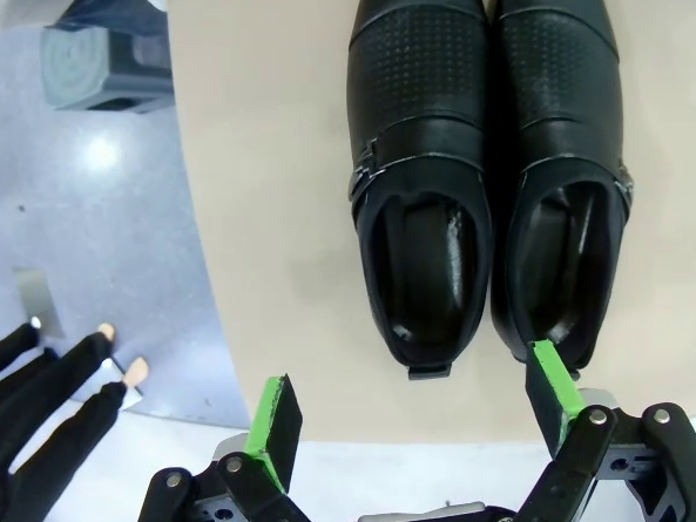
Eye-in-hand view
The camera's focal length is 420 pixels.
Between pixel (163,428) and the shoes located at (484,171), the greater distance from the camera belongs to pixel (163,428).
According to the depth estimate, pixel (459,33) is 20.6 cm from the camera.
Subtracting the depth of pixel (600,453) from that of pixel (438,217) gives 17.8 cm.
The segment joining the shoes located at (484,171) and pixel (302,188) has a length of 14.5 cm.
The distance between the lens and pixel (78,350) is 145.5 cm.
